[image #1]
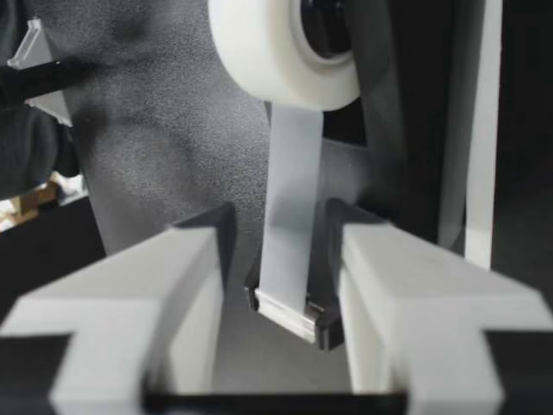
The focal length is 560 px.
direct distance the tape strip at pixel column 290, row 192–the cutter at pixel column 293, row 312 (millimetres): 37
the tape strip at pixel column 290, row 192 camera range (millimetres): 159
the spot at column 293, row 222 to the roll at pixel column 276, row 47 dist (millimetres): 53
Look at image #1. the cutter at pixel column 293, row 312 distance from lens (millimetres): 168
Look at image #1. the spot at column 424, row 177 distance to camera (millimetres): 154
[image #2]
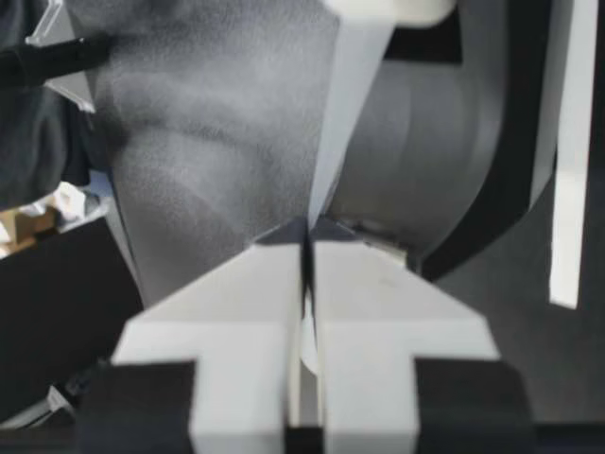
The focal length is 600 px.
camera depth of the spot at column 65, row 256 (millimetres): 1547
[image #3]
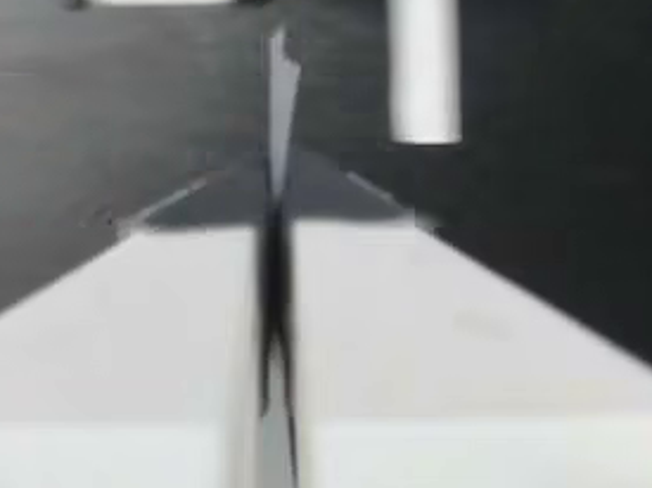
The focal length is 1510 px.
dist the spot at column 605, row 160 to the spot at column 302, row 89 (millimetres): 62
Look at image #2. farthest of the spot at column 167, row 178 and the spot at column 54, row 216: spot at column 54, row 216
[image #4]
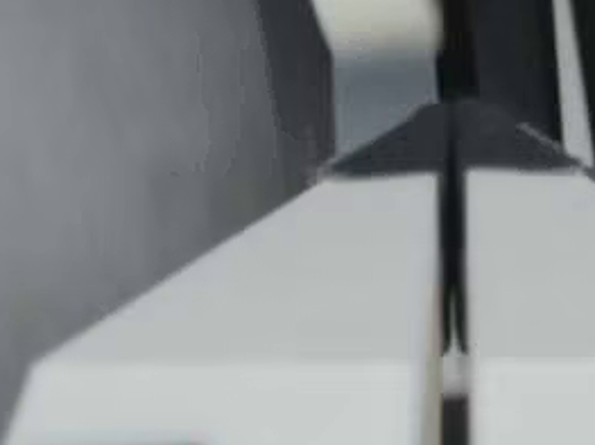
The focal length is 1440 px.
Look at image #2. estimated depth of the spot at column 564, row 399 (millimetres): 215
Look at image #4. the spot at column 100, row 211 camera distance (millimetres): 324
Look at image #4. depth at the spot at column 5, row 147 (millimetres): 329
